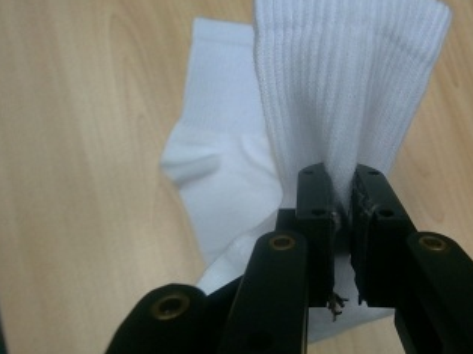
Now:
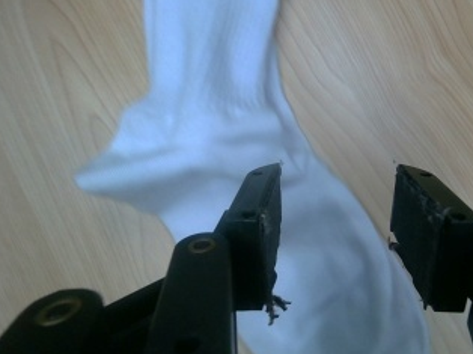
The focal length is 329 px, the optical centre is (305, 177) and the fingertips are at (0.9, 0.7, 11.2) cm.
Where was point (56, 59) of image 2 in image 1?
[124, 71]
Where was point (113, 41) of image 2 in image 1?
[165, 69]
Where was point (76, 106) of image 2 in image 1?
[131, 105]
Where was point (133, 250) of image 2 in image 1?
[148, 211]
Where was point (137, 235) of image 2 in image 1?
[153, 202]
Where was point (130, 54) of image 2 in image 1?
[174, 80]
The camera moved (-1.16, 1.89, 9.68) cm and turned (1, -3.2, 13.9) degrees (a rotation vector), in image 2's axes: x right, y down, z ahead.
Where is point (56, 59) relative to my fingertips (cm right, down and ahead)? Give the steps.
Match in image 1: (124, 71)
Lens distortion: small
With the camera's turn undone = (124, 71) rotated by (-1, 3.2, -13.9) degrees = (129, 123)
Shift in x = 129 − 56 = 73 px
Pixels from centre = 129 − 305 = -176 px
Depth = (focal length × move right − pixels from centre × move ahead) / shift = (329 × (-1.16) − (-176) × 9.68) / 73 = (-381.64 − (-1703.68)) / 73 = 1322.04 / 73 = 18.1 cm
Right of the camera ≈ -13.9 cm
Down from the camera ≈ -6.6 cm
From the fingertips = (right, down, depth) − fingertips = (-13.9, -6.6, 18.1) − (0.9, 0.7, 11.2) = (-14.8, -7.3, 6.9) cm
Between the fingers? no
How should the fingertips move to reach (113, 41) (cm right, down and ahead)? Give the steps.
Match in image 1: (165, 69)
Lens distortion: small
With the camera's turn undone = (165, 69) rotated by (-1, 3.2, -13.9) degrees = (166, 111)
Shift in y = 111 − 41 = 70 px
Pixels from centre = 111 − 177 = -66 px
Depth = (focal length × move down − pixels from centre × move ahead) / shift = (329 × 1.89 − (-66) × 9.68) / 70 = (621.81 − (-638.88)) / 70 = 1260.69 / 70 = 18.0 cm
Right of the camera = (x − centre x) × depth / focal length = (113 − 305) × 18.0 / 329 = -10.5 cm
Down from the camera = (y − centre y) × depth / focal length = (41 − 177) × 18.0 / 329 = -7.4 cm
From the fingertips = (right, down, depth) − fingertips = (-10.5, -7.4, 18.0) − (0.9, 0.7, 11.2) = (-11.4, -8.1, 6.8) cm
Between the fingers? no
